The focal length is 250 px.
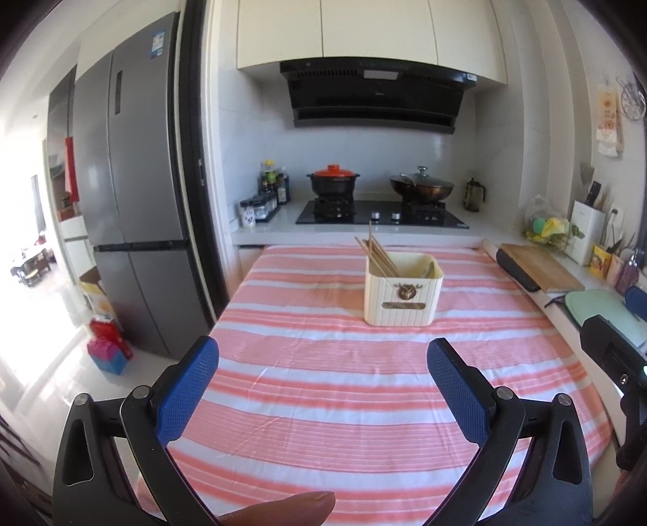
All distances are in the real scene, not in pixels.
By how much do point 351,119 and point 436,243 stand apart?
0.771m

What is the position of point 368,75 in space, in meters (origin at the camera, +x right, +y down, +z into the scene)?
(0.216, -0.887, 0.888)

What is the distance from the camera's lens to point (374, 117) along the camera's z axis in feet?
3.661

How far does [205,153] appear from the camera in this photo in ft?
2.440

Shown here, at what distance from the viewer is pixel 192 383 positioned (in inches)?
3.23

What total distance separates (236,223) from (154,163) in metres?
0.448

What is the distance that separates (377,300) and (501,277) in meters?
0.518

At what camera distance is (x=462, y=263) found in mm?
779

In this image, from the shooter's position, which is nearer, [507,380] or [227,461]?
[227,461]

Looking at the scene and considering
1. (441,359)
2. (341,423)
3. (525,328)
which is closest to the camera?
(441,359)

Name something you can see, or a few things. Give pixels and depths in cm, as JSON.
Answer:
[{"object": "cream ribbed utensil holder", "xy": [402, 295], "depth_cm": 48.7}, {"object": "striped bench", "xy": [323, 384], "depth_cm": 40.2}]

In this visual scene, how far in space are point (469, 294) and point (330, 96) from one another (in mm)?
1071

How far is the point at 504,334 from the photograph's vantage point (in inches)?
17.89

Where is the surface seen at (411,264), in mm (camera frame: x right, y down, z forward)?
(219, -10, 580)

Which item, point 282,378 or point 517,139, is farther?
point 517,139

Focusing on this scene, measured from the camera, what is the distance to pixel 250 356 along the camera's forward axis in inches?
18.09

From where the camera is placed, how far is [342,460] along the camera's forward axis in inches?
10.68

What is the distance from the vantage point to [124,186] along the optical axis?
2.713 feet
